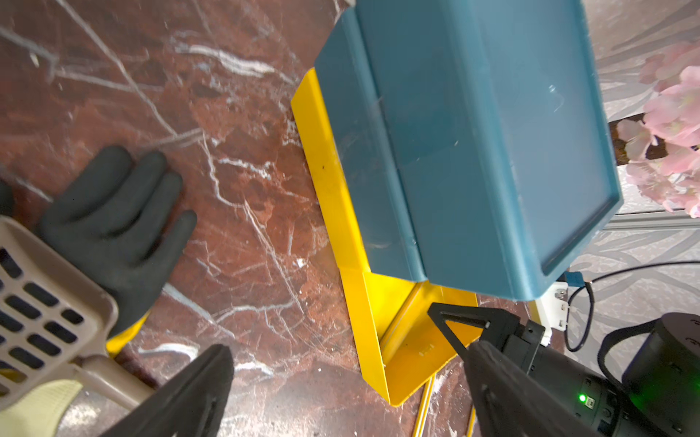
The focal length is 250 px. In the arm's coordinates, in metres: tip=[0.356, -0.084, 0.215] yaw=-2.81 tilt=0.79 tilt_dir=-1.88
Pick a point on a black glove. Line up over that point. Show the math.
Black glove: pixel (113, 227)
Spot straight below the gripper: (251, 289)
Gap right in the picture ~ -0.113 m
Gap up in the picture ~ 0.057 m
Picture right, in the arm's axes = (cos(yaw), sin(yaw)) = (cos(-2.81), sin(-2.81)) = (-0.946, -0.326)
Picture up, in the arm's axes = (-sin(yaw), cos(yaw)) = (0.326, -0.946)
Move = gap right * picture right + gap up * picture up = -0.113 * (-0.946, -0.326) + 0.057 * (0.326, -0.946) = (0.125, -0.017) m
New position = tip + move = (0.356, -0.084) + (0.125, -0.017) = (0.481, -0.101) m
Distance to move = sqrt(0.125**2 + (-0.017)**2) = 0.126 m
Lined up before the move (within 0.02 m)? 0.126 >= 0.02, so no
